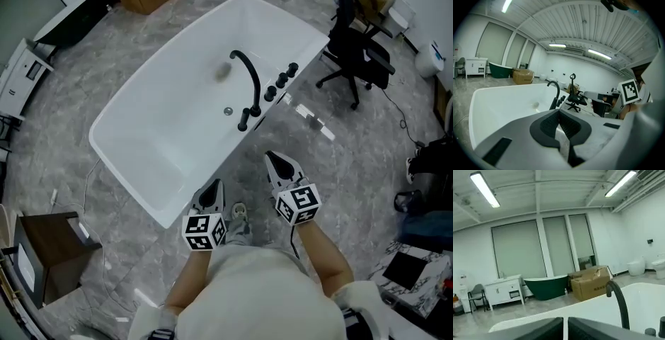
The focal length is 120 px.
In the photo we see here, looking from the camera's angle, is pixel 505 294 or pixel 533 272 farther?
pixel 533 272

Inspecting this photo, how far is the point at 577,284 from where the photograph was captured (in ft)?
8.017

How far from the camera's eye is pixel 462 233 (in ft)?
10.423

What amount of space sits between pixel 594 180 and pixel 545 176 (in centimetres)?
121.3

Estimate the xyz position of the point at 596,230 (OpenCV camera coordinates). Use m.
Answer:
(1.359, -0.912, 4.036)

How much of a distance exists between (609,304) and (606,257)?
331.5 centimetres

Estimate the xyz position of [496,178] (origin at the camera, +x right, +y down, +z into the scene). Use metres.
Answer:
(-1.284, -1.572, 2.000)

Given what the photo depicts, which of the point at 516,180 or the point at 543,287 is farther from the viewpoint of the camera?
the point at 543,287

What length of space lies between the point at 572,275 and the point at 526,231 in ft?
6.534

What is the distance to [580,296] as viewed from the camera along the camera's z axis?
7.731ft

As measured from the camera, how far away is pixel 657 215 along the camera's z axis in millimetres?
2692

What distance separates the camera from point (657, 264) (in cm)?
244.4

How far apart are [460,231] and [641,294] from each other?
4.797 metres

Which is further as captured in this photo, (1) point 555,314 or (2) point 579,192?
(2) point 579,192

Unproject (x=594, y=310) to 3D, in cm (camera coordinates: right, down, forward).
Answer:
(30.5, 48.5, 92.1)

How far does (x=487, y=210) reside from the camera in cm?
303.3

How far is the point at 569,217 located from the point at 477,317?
4.083 metres

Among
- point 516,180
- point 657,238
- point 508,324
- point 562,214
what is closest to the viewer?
point 508,324

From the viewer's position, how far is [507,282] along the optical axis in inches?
114.11

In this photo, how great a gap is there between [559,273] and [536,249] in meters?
1.129

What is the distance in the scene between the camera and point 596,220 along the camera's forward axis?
13.377ft

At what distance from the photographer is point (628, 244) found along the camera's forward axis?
414.9 cm

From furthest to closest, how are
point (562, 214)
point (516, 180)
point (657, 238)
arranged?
point (562, 214) > point (657, 238) > point (516, 180)
